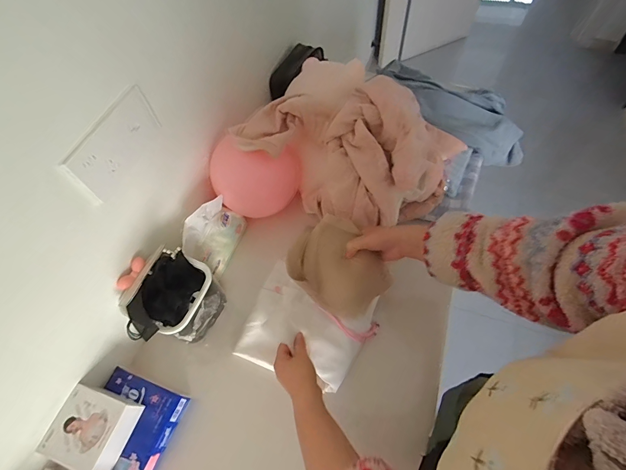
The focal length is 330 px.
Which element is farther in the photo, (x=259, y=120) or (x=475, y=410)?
(x=259, y=120)

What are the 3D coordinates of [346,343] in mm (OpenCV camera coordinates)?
(65, 208, 634)

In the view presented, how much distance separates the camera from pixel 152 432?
1.864 feet

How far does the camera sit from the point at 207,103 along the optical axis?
148.2 cm

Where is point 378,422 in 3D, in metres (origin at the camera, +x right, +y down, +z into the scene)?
(0.155, 0.440, 0.774)

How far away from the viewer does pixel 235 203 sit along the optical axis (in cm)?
73.7

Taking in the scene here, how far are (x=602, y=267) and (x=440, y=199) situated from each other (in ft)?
1.459

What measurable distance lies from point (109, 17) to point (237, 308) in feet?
3.654

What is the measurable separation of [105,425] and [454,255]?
0.613 meters

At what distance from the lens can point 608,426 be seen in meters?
0.158

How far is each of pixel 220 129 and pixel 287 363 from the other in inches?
48.21

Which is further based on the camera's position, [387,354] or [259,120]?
[387,354]

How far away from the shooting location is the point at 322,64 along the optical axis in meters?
0.813

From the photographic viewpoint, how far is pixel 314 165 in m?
0.766

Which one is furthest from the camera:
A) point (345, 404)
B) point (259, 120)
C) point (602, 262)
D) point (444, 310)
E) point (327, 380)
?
point (444, 310)

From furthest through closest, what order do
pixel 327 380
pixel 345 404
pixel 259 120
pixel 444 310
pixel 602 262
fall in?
pixel 444 310 > pixel 345 404 > pixel 259 120 > pixel 327 380 > pixel 602 262

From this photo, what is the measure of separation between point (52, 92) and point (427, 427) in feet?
4.819

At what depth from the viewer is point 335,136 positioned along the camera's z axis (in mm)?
669

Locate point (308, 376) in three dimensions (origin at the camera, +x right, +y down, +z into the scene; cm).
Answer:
(-0.7, 22.6, 52.6)

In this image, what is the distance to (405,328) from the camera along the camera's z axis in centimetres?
87.6

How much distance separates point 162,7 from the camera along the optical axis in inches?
46.24

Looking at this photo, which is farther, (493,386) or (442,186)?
(442,186)

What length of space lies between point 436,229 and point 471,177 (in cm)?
36.5
